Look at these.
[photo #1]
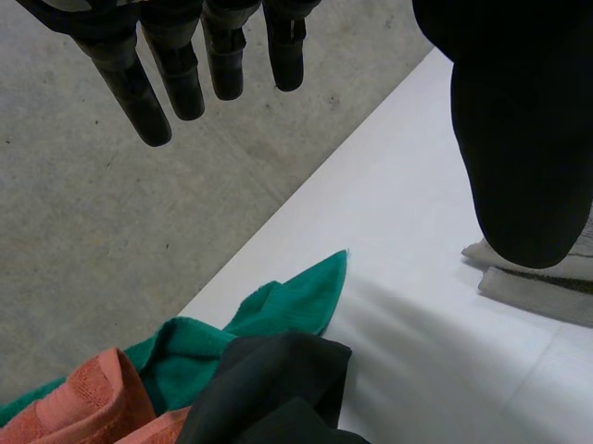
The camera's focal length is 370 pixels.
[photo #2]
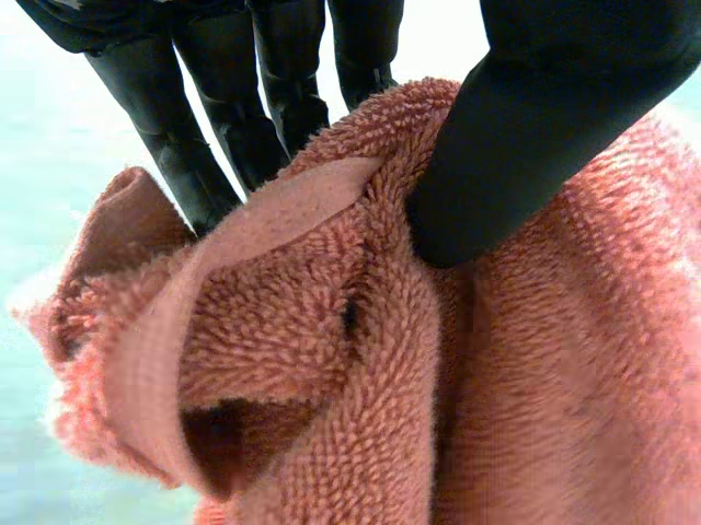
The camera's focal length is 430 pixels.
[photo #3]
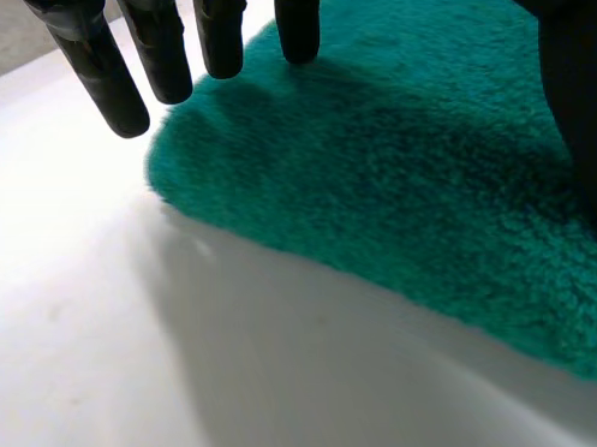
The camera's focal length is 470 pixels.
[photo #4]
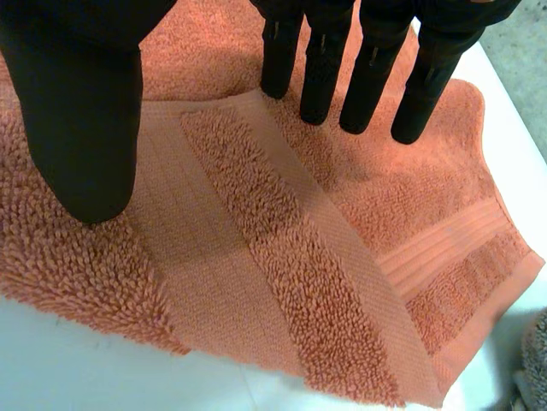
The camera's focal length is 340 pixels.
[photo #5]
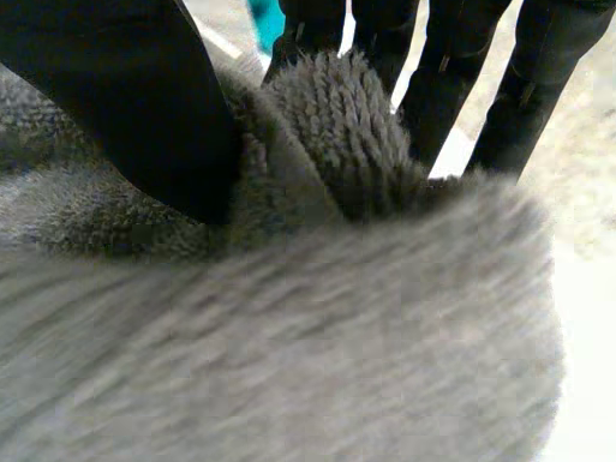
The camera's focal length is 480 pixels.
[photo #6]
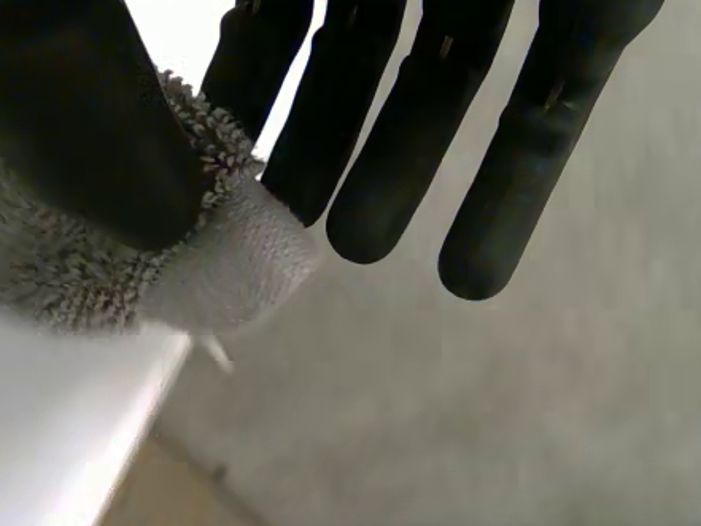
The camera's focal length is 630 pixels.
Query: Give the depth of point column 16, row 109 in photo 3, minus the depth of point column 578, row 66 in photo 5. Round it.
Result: -7 in
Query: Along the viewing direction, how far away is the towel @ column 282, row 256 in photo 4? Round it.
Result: 5 in
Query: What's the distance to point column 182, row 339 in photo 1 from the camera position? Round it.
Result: 15 in
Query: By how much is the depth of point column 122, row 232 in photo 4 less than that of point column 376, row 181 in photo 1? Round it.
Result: 15 in
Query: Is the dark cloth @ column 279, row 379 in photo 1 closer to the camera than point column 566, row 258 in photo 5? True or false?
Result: True
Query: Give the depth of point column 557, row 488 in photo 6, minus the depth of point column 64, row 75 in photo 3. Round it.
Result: 21 in
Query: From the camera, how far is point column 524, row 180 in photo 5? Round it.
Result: 26 in
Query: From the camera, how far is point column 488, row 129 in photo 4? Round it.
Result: 15 in
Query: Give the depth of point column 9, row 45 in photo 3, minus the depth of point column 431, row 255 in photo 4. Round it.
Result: 15 in
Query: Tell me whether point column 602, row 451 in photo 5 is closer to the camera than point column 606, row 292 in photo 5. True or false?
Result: True
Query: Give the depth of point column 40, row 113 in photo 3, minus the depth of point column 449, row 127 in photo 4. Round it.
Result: 4 in
